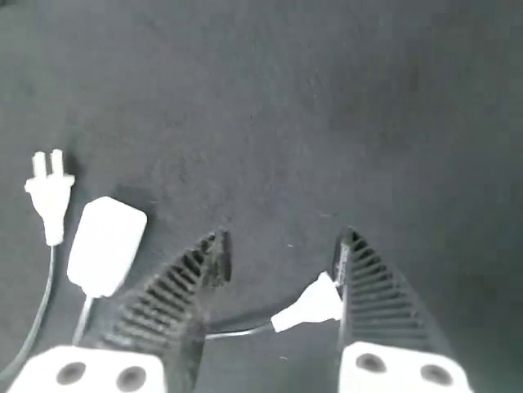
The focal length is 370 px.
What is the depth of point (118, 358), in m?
0.075
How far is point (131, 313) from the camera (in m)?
0.090
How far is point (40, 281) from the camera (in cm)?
22.5
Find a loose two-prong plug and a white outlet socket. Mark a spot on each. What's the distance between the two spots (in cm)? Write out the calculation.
Loose two-prong plug: at (49, 192), depth ≈ 20.4 cm
White outlet socket: at (105, 244), depth ≈ 19.9 cm
Difference across the image ≈ 4.2 cm
Depth difference = 20.4 - 19.9 = 0.5 cm
Total distance = sqrt(difference across the image^2 + depth difference^2) = sqrt(4.2^2 + 0.5^2) = 4.2 cm
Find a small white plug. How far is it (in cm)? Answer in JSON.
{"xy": [310, 304], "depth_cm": 21.4}
